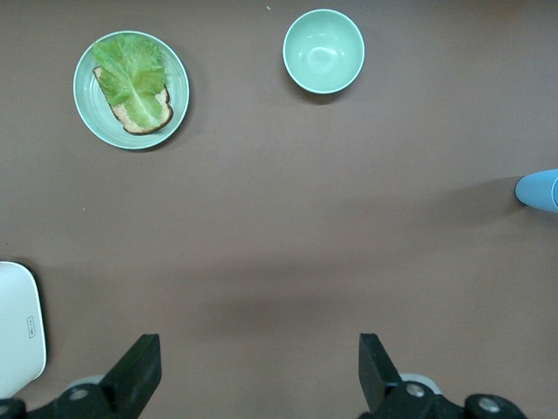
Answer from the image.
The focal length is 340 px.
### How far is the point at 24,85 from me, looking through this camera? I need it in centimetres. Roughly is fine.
60 centimetres

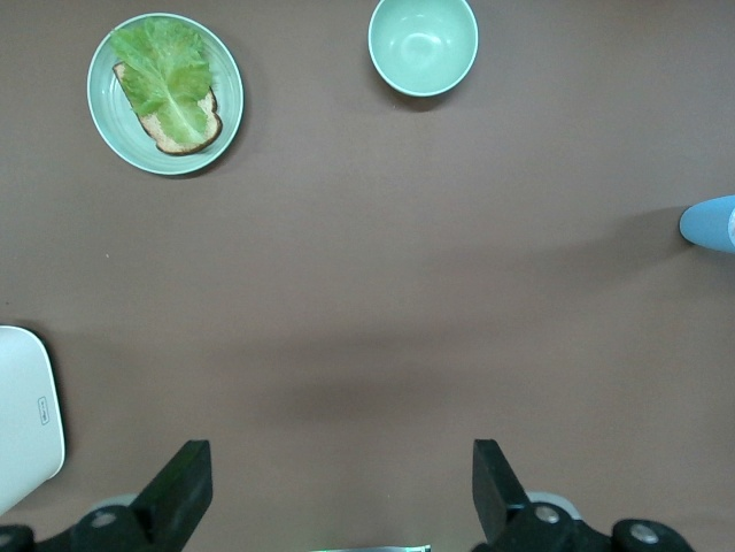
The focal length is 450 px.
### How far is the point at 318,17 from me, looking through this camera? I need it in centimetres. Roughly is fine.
58 centimetres

